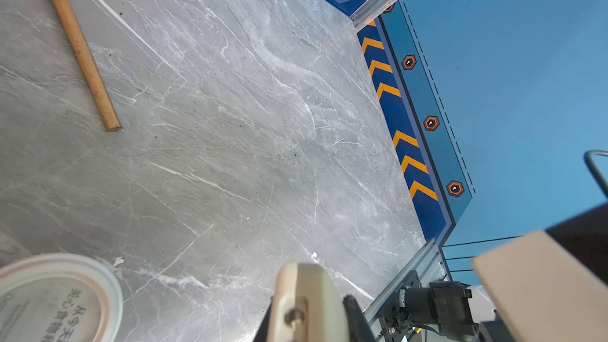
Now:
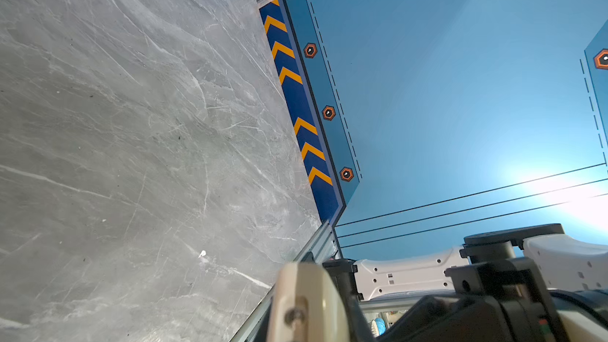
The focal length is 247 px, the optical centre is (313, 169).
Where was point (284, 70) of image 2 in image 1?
[382, 86]
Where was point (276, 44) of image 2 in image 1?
[374, 62]
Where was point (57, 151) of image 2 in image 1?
[222, 166]
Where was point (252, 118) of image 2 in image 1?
[353, 134]
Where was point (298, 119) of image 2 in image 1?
[397, 132]
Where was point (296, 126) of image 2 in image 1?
[395, 139]
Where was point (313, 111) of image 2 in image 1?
[413, 122]
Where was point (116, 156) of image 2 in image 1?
[255, 169]
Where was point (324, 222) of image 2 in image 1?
[429, 240]
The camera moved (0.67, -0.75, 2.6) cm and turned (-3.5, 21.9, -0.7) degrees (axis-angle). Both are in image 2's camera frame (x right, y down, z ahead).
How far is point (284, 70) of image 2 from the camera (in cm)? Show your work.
Same point in image 1: (382, 86)
Lens distortion: small, but non-square pixels can throw off triangulation
Depth by eye ≈ 83.4 cm
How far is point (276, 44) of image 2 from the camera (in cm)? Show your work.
Same point in image 1: (374, 62)
Lens distortion: small, but non-square pixels can throw off triangulation
Depth by eye ≈ 83.0 cm
